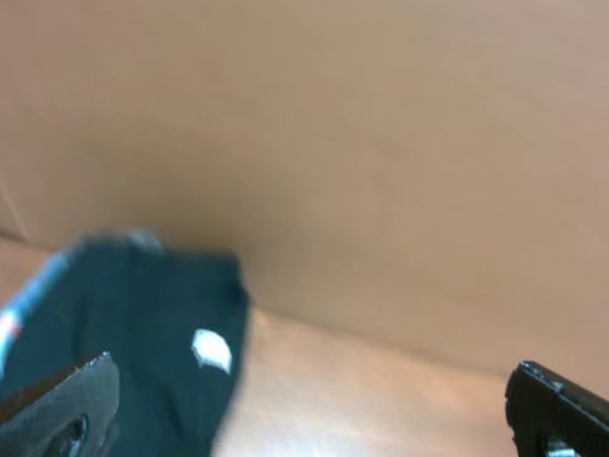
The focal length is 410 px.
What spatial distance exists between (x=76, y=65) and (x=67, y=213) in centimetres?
23.4

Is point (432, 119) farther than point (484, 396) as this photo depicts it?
No

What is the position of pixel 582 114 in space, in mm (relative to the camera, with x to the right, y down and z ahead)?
(238, -97, 343)

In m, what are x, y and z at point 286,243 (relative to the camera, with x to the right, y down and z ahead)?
(-0.023, 0.019, 0.523)

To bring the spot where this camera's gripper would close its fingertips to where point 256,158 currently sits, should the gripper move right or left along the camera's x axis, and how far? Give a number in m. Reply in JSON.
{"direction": "left", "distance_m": 0.051}

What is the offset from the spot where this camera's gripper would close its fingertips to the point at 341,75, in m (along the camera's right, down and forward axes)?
(0.030, -0.163, 0.252)

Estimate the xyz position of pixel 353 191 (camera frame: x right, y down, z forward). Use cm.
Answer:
(5.3, -4.0, 44.4)

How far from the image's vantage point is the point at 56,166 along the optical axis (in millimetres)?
480

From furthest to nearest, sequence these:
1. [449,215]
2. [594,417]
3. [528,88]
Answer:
[449,215] → [528,88] → [594,417]

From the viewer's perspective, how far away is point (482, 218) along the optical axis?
1.471 feet

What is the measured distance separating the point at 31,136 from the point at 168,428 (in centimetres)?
33.9

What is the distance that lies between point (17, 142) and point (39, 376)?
0.255m

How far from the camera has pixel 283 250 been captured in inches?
21.13

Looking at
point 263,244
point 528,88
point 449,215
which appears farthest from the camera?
point 263,244

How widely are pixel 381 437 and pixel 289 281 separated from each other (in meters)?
0.264

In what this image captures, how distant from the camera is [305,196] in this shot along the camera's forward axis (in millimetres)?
460

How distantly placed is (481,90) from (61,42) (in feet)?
1.189

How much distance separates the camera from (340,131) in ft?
1.280

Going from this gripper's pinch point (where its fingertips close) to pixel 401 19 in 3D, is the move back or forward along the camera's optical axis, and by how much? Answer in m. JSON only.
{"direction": "forward", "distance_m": 0.212}

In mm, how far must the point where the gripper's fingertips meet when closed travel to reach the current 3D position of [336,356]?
590

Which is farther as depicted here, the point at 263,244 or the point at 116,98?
the point at 263,244

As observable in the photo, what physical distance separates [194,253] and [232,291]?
104 millimetres

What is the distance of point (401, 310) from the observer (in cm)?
59.9

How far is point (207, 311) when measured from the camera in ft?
1.539

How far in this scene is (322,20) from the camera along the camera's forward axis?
1.036 feet

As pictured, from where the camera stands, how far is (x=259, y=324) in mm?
654

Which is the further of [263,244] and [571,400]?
[263,244]
